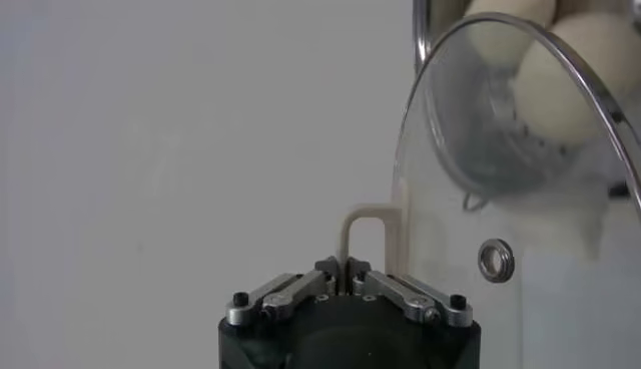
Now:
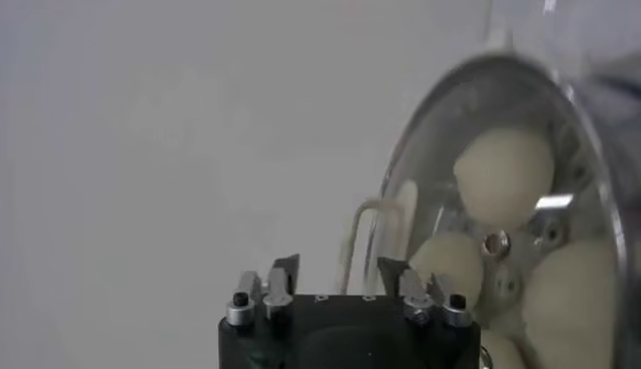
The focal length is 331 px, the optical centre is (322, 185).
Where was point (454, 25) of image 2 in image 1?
out of view
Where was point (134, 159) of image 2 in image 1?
[154, 66]
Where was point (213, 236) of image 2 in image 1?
[254, 115]
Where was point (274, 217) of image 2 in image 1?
[306, 78]
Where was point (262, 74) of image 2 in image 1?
out of view
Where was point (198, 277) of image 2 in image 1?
[254, 158]
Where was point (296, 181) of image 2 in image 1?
[317, 34]
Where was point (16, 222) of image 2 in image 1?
[82, 157]
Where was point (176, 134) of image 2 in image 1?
[182, 27]
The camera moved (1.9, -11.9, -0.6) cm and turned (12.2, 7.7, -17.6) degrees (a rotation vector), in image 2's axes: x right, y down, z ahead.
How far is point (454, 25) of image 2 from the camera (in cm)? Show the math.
Match in image 1: out of view, so can't triangulate
Depth ≈ 62.3 cm
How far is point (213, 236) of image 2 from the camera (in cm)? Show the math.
Match in image 1: (254, 115)
Lens distortion: small
Corrected for the turn = (254, 115) rotated by (-12.2, -7.7, 17.6) degrees = (223, 160)
Disparity in y = 160 − 236 = -76 px
Pixels from centre = 160 − 185 = -25 px
Depth = (focal length × move down − pixels from centre × move ahead) ÷ disparity = (331 × (-11.9) − (-25) × (-0.6)) ÷ (-76) = (-3938.9 − 15) ÷ (-76) = -3953.9 ÷ (-76) = 52.0 cm
